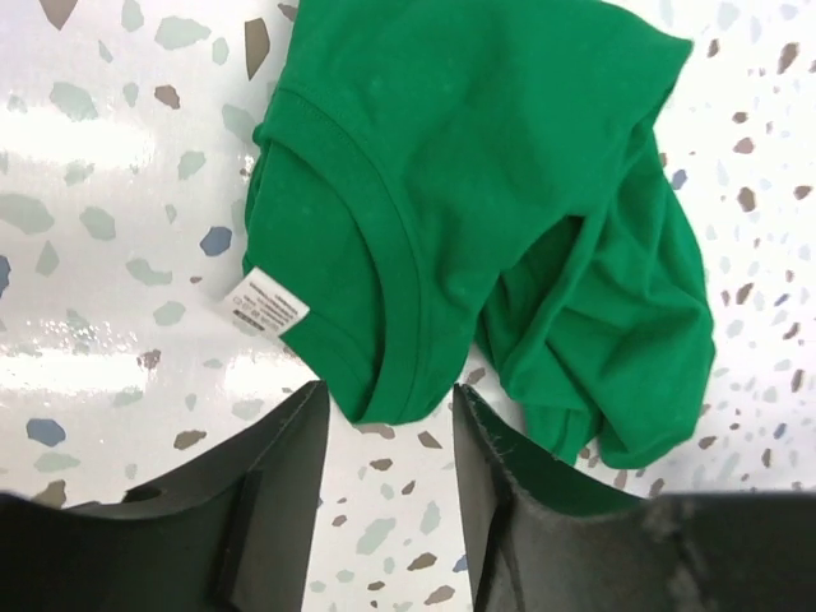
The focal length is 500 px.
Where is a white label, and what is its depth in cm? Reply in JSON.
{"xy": [268, 302], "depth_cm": 22.9}
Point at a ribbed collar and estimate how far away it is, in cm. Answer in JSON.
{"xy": [403, 293], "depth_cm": 24.1}
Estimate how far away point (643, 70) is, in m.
0.204
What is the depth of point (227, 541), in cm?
6.4
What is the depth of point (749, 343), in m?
0.389
